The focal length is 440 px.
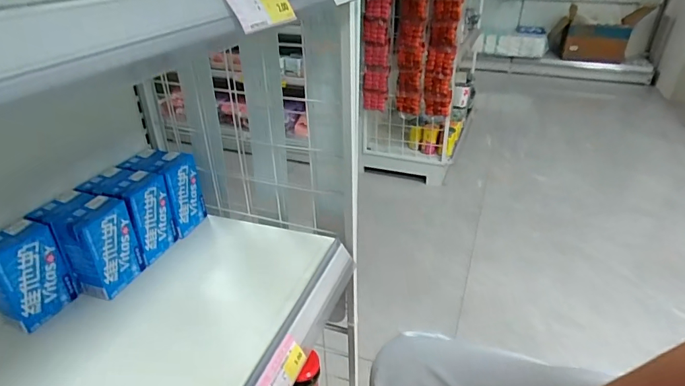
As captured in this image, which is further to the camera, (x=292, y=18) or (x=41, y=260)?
(x=41, y=260)

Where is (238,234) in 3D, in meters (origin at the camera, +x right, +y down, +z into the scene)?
(-0.153, 0.061, 0.641)

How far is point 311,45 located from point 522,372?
1.316ft

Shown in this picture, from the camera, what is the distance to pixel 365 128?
178.2 cm

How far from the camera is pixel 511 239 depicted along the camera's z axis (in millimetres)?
1482

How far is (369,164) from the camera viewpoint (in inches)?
71.95

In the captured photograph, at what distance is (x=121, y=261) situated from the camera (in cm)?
53.3

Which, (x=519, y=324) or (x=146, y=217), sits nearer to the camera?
(x=146, y=217)

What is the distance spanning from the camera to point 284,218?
656 mm

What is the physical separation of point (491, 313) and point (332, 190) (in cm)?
81.6

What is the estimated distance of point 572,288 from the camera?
1294 mm

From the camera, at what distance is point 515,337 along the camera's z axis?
1.192m

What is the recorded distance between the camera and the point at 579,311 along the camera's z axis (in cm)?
124.8

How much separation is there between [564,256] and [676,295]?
308 millimetres

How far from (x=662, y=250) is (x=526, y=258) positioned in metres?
0.505

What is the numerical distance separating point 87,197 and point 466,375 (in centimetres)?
47.0

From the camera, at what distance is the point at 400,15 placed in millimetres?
1508

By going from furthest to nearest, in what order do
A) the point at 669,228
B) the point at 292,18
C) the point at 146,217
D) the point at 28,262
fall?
the point at 669,228, the point at 146,217, the point at 28,262, the point at 292,18

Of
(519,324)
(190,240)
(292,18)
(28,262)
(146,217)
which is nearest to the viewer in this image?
(292,18)

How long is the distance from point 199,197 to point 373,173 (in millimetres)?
1232

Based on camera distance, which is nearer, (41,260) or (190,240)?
(41,260)

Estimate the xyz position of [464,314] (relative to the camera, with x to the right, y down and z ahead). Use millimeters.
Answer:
(335, 335, 1196)

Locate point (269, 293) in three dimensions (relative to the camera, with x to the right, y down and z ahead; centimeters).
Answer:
(-9.5, 13.1, 57.0)
